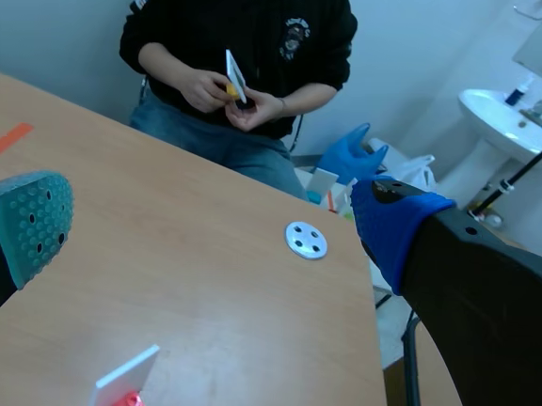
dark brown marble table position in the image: not in this picture
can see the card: true
